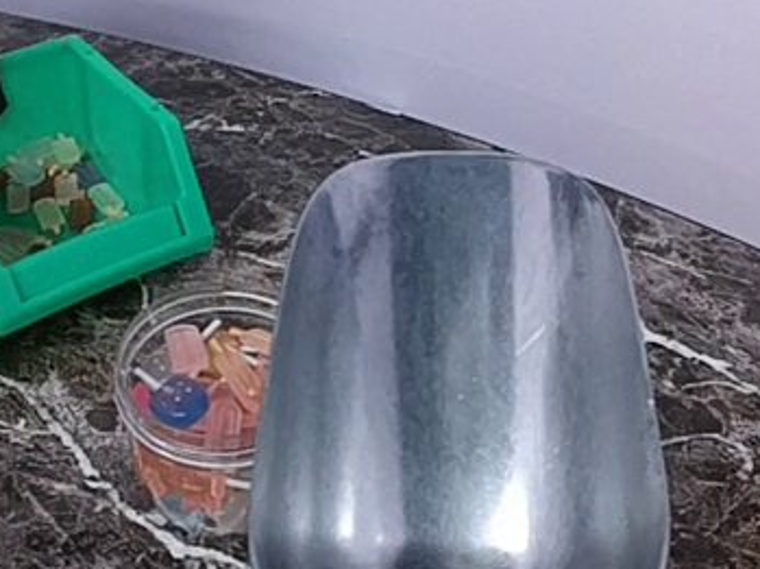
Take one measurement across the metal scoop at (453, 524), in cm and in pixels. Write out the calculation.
Actual size ≈ 5.5 cm
Endpoints: (251, 524), (667, 524)
Size in pixels = 667 − 251 = 416 px
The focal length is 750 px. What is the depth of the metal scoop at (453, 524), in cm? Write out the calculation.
Depth = focal length × actual size ÷ size in pixels = 750 × 5.5 ÷ 416 = 9.9 cm
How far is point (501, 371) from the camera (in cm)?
10.7
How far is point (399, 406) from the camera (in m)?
0.102
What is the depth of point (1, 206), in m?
0.385
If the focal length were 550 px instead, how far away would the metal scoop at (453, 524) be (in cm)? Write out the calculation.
Depth = focal length × actual size ÷ size in pixels = 550 × 5.5 ÷ 416 = 7.3 cm
